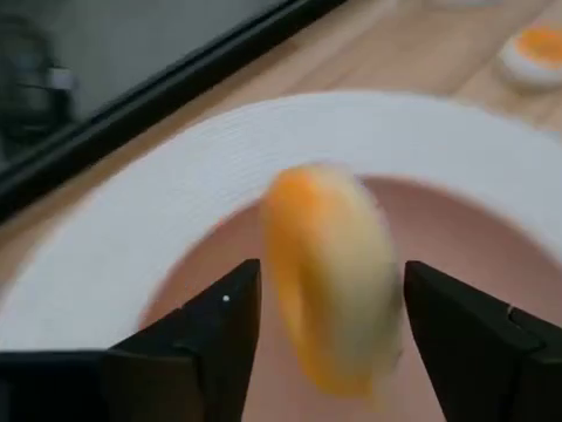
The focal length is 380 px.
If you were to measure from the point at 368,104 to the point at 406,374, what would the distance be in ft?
0.556

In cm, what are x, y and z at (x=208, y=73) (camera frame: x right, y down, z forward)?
(-5.1, -9.9, 27.6)

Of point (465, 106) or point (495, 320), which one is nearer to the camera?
point (495, 320)

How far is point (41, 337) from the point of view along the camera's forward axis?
190 millimetres

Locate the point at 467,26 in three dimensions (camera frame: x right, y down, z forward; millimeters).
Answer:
(148, -146, 292)

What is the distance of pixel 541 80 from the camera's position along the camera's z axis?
0.241 metres

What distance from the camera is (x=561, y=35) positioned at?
9.69 inches

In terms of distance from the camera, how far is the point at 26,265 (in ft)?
0.700

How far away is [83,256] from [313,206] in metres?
0.158

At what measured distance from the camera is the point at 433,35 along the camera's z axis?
0.290 m

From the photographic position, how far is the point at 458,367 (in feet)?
0.245

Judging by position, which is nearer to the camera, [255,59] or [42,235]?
[42,235]

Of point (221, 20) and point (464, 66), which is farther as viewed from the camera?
point (221, 20)

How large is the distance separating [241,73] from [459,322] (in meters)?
0.258

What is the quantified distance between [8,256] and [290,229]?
0.193 metres

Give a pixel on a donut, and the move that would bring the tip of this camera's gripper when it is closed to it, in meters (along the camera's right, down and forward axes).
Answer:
(333,281), offset (-0.002, -0.001, -0.009)

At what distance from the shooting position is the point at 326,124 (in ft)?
0.807

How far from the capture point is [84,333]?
0.188 m
